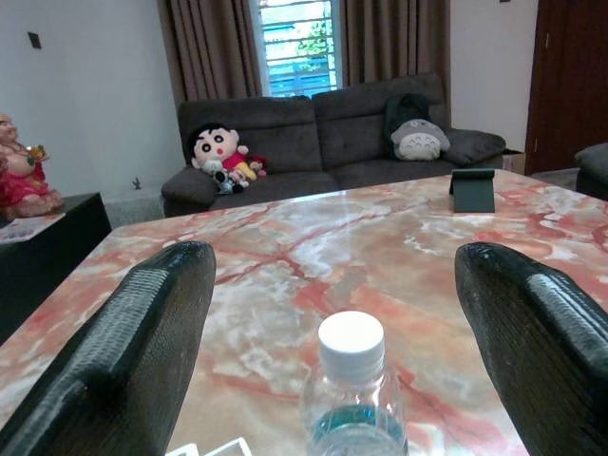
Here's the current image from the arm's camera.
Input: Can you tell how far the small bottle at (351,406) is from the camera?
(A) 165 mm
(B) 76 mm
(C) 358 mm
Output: (A) 165 mm
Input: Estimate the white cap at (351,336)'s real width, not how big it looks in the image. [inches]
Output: 1.1 in
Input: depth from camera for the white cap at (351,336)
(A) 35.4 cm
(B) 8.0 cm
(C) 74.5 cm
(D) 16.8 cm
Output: (D) 16.8 cm
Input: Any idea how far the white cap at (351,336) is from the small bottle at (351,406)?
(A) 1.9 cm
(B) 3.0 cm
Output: (B) 3.0 cm
